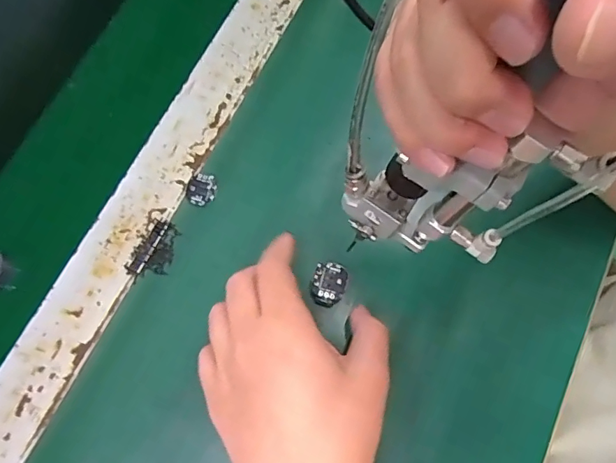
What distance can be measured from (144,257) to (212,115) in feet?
0.400

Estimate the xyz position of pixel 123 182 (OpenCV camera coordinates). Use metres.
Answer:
(-0.139, -0.037, 0.364)

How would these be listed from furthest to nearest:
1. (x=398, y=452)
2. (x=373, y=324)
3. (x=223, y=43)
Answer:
(x=223, y=43)
(x=398, y=452)
(x=373, y=324)

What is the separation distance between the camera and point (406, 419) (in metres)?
0.336

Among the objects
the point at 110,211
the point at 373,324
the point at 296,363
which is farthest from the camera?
the point at 110,211

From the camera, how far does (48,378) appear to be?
0.324 m

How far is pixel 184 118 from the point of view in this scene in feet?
1.242

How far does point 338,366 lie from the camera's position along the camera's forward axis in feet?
0.847

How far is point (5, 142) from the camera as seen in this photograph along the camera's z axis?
0.700m

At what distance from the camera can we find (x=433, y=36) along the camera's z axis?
144mm

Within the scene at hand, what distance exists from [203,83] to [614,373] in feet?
1.184

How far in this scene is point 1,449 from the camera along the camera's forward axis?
31.1 centimetres

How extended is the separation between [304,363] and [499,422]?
17.0 cm

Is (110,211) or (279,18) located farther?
(279,18)

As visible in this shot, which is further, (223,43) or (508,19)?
(223,43)

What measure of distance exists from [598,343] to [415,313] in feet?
0.411

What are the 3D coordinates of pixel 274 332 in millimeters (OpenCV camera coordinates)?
(-17, 53, 255)

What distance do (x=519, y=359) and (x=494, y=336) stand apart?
0.022 meters

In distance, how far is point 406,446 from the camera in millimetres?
326

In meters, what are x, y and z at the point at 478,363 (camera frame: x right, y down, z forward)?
(0.122, 0.094, 0.347)

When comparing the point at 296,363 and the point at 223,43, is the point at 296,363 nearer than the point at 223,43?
Yes

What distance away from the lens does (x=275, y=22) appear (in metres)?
0.404
